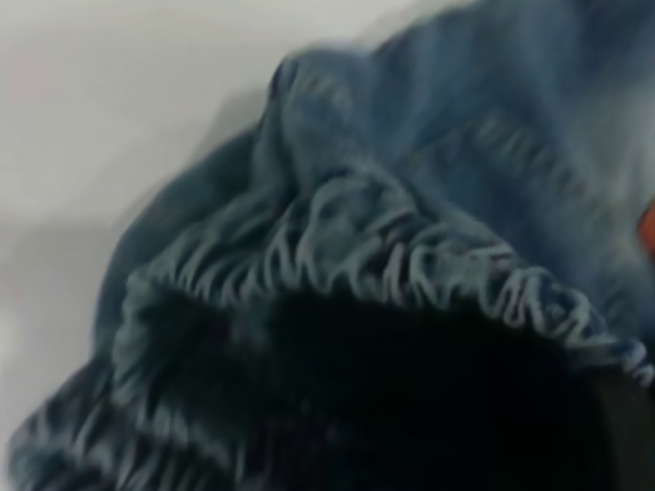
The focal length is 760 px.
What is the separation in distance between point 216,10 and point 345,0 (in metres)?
0.053

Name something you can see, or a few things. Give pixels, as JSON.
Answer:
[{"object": "ruffled waistband", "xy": [428, 267]}]

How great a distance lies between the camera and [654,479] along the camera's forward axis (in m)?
0.091

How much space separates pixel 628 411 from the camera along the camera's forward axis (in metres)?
0.108

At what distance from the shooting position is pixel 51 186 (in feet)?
0.906

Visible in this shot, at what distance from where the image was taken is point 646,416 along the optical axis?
106 mm

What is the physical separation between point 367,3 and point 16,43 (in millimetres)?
137

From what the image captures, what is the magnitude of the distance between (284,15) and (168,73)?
0.175 ft

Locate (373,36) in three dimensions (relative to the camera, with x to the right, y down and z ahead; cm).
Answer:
(1.9, -8.6, 31.5)

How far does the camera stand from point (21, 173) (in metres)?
0.275

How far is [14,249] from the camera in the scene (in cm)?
27.0

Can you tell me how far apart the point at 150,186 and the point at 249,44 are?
70 mm

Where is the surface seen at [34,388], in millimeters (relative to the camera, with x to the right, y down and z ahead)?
(-99, 49, 263)

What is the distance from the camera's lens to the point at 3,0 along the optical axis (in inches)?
11.23

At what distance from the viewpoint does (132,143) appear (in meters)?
0.285
